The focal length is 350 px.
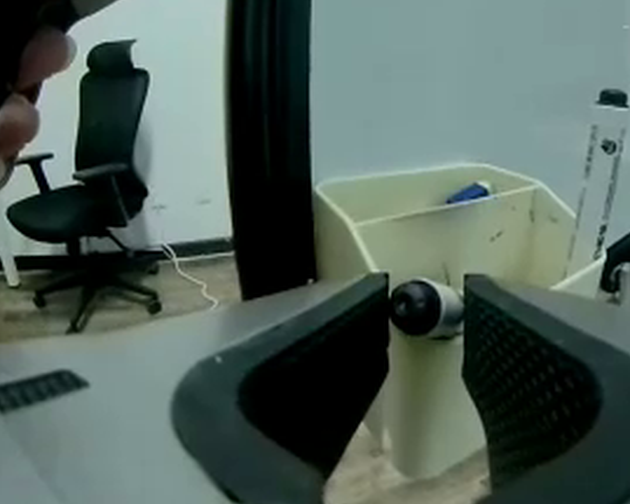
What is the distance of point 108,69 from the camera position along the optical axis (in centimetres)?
155.4

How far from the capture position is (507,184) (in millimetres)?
189

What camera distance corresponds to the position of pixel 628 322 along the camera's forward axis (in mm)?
68

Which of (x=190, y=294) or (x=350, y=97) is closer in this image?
(x=350, y=97)

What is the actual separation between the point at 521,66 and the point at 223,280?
6.231 ft

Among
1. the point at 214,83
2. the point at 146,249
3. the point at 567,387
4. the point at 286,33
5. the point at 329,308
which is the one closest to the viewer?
the point at 567,387

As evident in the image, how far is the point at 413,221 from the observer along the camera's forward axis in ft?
0.535

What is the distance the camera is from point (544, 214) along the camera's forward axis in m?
0.169

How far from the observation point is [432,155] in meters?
0.194

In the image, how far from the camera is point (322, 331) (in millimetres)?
91

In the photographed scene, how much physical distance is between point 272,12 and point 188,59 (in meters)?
1.962

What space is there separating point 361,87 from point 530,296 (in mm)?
125

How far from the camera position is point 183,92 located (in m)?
1.819

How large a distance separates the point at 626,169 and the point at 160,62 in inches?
81.06

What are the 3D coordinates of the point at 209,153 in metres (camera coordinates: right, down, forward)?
(-0.602, -0.511, 1.991)

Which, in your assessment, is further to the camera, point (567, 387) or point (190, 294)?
point (190, 294)

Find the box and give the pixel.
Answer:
(382, 207)

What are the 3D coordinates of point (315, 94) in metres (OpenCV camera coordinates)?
(-0.003, -0.071, 0.157)
